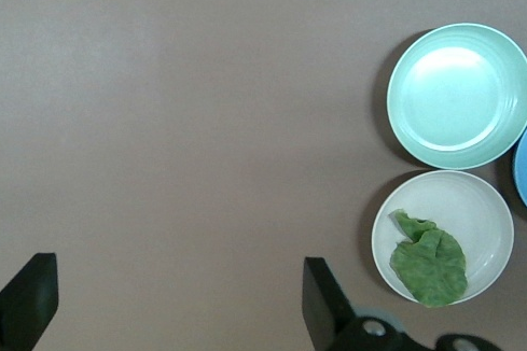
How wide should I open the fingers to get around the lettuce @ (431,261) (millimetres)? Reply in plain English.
The lettuce @ (431,261) is approximately 97 millimetres in width.
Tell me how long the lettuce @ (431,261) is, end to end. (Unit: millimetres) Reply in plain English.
The maximum extent of the lettuce @ (431,261) is roughly 154 millimetres.
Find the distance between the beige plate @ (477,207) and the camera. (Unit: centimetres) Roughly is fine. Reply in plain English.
The distance between the lens and the beige plate @ (477,207) is 59 centimetres.
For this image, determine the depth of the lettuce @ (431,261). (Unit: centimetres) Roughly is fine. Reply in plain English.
Along the camera's viewing axis, the lettuce @ (431,261) is 59 centimetres out.
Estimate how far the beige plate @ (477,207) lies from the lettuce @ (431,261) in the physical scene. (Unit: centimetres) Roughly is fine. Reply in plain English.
The vector from the lettuce @ (431,261) to the beige plate @ (477,207) has a length of 10 centimetres.
